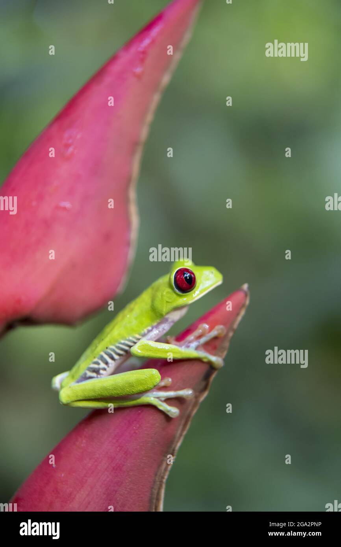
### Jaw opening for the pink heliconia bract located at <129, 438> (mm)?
about 26 mm

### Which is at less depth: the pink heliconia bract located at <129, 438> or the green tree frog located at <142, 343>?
the pink heliconia bract

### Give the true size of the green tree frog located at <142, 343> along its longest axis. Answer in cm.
about 5.4 cm

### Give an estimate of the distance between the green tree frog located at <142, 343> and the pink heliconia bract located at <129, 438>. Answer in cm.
about 3.7 cm

